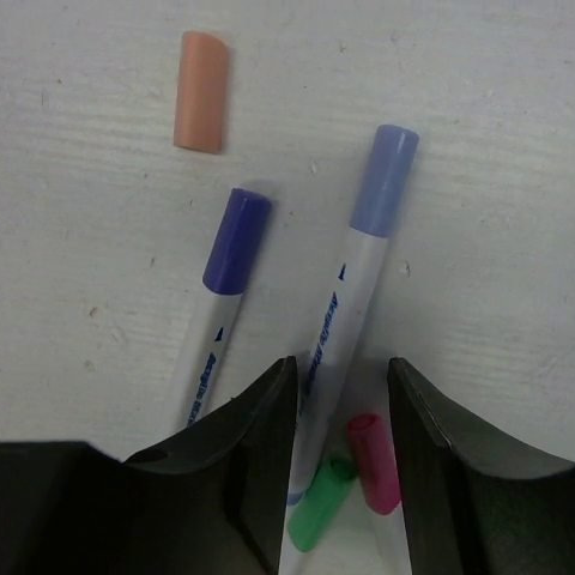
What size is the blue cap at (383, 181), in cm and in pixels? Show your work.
True size ≈ 3.0 cm
Edge pixels: (368, 232), (400, 127)
Size in the image = √((400 − 368)² + (232 − 127)²) = 110 px
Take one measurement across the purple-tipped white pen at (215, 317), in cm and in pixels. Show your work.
True size ≈ 1.3 cm
Edge pixels: (194, 310), (232, 323)
Size in the image = √((232 − 194)² + (323 − 310)²) = 40 px
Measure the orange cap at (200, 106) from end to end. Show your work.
True size ≈ 3.1 cm
Edge pixels: (197, 150), (206, 33)
Size in the image = √((206 − 197)² + (150 − 33)²) = 117 px
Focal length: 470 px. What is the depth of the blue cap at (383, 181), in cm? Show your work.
Distance = focal length × true size ÷ size in the image = 470 × 3.0 ÷ 110 = 12.8 cm
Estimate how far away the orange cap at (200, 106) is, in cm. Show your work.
Distance = focal length × true size ÷ size in the image = 470 × 3.1 ÷ 117 = 12.5 cm
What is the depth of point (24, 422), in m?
0.16
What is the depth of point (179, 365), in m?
0.15
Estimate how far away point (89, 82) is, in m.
0.14
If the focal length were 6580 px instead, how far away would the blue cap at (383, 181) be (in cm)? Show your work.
Distance = focal length × true size ÷ size in the image = 6580 × 3.0 ÷ 110 = 179.5 cm
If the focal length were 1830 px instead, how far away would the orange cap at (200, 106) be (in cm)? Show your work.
Distance = focal length × true size ÷ size in the image = 1830 × 3.1 ÷ 117 = 48.5 cm
